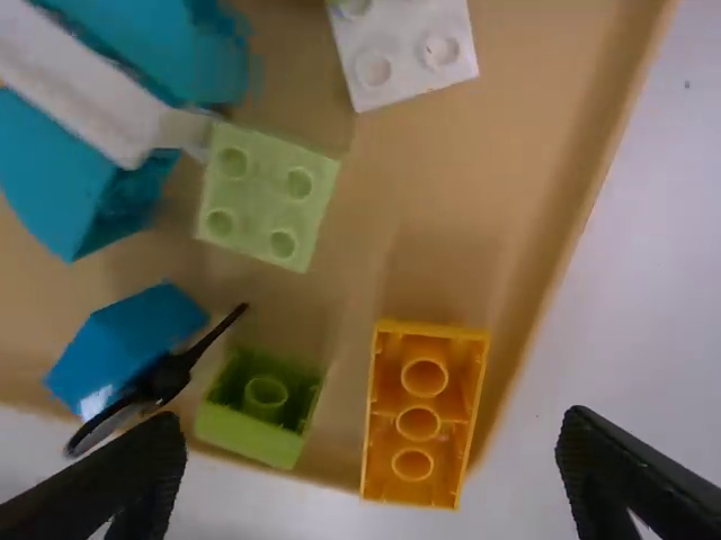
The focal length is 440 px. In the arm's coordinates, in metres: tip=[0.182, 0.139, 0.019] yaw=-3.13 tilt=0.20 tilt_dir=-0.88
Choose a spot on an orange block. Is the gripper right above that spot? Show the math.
Orange block: at (419, 420)
Where the gripper would land: (386, 359)
Gap right in the image: about 0.010 m
Gap up in the image: about -0.020 m
Image right, in the arm's axes = (cos(yaw), sin(yaw)) = (cos(-3.13), sin(-3.13)) = (-1.000, -0.012)
Image up, in the arm's axes = (-sin(yaw), cos(yaw)) = (0.012, -1.000)
Move = gap right * image right + gap up * image up = 0.010 * (-1.000, -0.012) + (-0.020) * (0.012, -1.000) = (-0.010, 0.020) m
Target = tip + move = (0.182, 0.139) + (-0.010, 0.020) = (0.172, 0.159) m
Length of the move = sqrt((-0.010)^2 + 0.020^2) = 0.022 m
Lined up (within 0.02 m)? 0.022 >= 0.02, so no
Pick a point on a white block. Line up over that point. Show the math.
White block: at (404, 51)
Where the gripper would land: (386, 359)
Gap right in the image: about 0.004 m
Gap up in the image: about 0.081 m
Image right, in the arm's axes = (cos(yaw), sin(yaw)) = (cos(-3.13), sin(-3.13)) = (-1.000, -0.012)
Image up, in the arm's axes = (-sin(yaw), cos(yaw)) = (0.012, -1.000)
Move = gap right * image right + gap up * image up = 0.004 * (-1.000, -0.012) + 0.081 * (0.012, -1.000) = (-0.003, -0.081) m
Target = tip + move = (0.182, 0.139) + (-0.003, -0.081) = (0.179, 0.058) m
Length of the move = sqrt((-0.003)^2 + (-0.081)^2) = 0.081 m
Lined up before moving (within 0.02 m)? 0.081 >= 0.02, so no
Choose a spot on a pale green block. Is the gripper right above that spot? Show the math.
Pale green block: at (267, 197)
Where the gripper would land: (386, 359)
Gap right in the image: about -0.029 m
Gap up in the image: about 0.047 m
Image right, in the arm's axes = (cos(yaw), sin(yaw)) = (cos(-3.13), sin(-3.13)) = (-1.000, -0.012)
Image up, in the arm's axes = (-sin(yaw), cos(yaw)) = (0.012, -1.000)
Move = gap right * image right + gap up * image up = -0.029 * (-1.000, -0.012) + 0.047 * (0.012, -1.000) = (0.030, -0.047) m
Target = tip + move = (0.182, 0.139) + (0.030, -0.047) = (0.212, 0.092) m
Length of the move = sqrt(0.030^2 + (-0.047)^2) = 0.056 m
Lined up (within 0.02 m)? 0.056 >= 0.02, so no
